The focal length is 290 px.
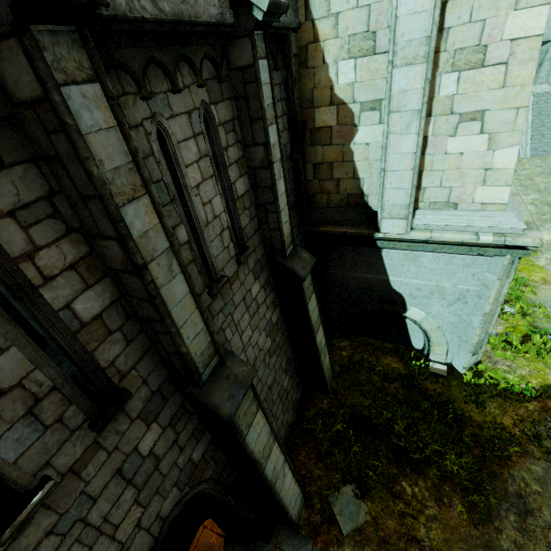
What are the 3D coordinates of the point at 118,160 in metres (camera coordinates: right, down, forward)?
(-1.37, -1.01, 2.46)

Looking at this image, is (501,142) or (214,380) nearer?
(214,380)

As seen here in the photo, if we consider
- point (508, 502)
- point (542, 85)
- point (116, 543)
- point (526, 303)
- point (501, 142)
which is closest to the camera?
point (116, 543)

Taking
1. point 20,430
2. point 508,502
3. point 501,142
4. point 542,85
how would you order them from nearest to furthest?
point 20,430, point 501,142, point 508,502, point 542,85

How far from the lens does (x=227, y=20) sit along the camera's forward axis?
387 cm

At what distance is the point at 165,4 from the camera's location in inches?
116

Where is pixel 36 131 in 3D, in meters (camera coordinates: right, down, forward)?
(-1.86, -1.12, 2.18)

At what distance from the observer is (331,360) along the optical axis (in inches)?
346

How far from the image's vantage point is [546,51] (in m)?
26.5

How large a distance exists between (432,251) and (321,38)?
18.1 feet

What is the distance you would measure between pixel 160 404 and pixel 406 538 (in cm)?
659

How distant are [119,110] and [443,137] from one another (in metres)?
6.33

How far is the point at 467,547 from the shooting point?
247 inches

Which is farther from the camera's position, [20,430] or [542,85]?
[542,85]

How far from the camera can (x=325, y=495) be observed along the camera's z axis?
7107 mm

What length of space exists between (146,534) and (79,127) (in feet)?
16.1

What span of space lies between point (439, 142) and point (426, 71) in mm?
1464

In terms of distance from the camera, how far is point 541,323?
10366 millimetres

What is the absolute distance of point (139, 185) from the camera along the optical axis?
2686 millimetres

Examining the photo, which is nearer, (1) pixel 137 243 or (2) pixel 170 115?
(1) pixel 137 243

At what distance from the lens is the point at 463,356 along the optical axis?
8.76 m

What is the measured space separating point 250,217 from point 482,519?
27.4ft

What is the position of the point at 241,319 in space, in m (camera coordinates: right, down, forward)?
(-0.68, 0.87, 5.62)
